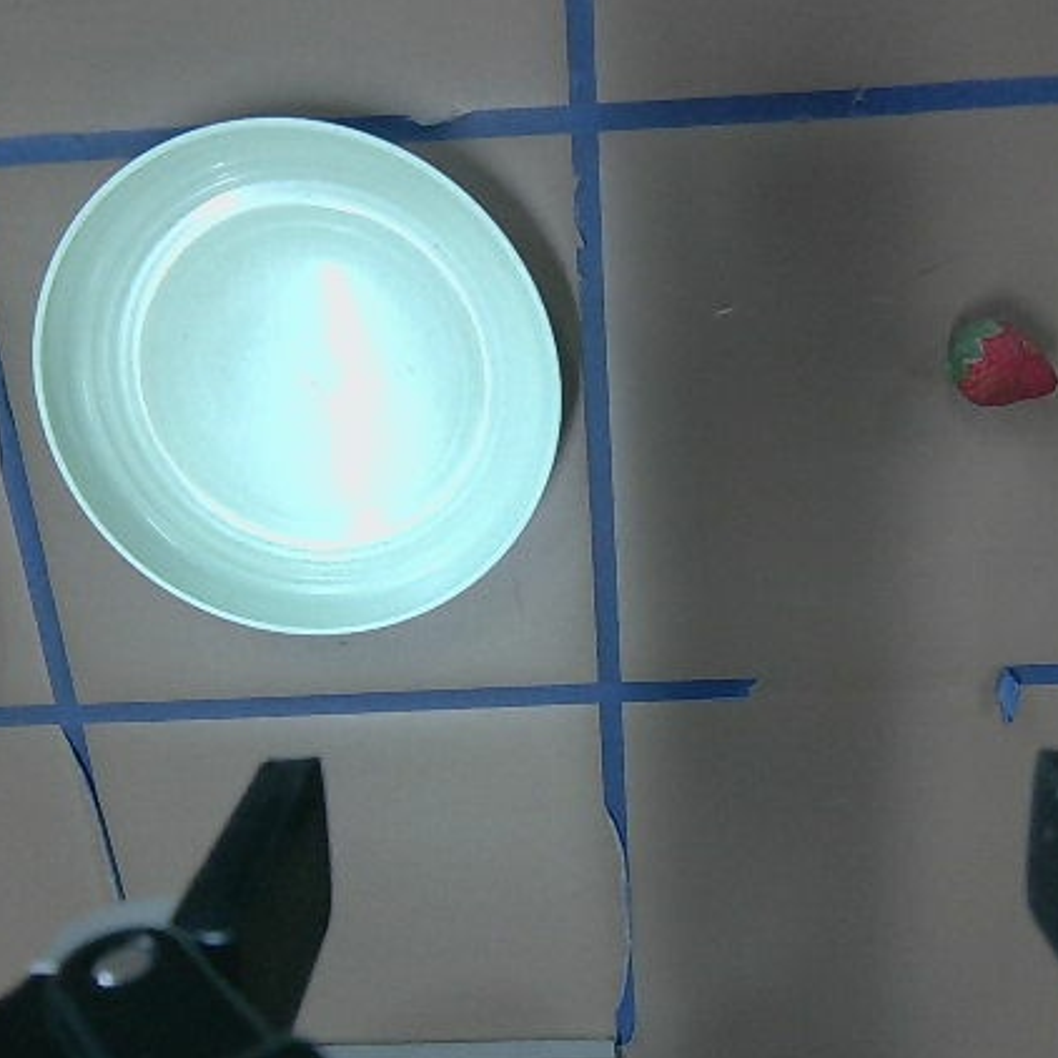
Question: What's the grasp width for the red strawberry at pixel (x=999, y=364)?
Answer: Around 3.5 cm

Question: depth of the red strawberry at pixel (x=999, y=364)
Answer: Around 42.7 cm

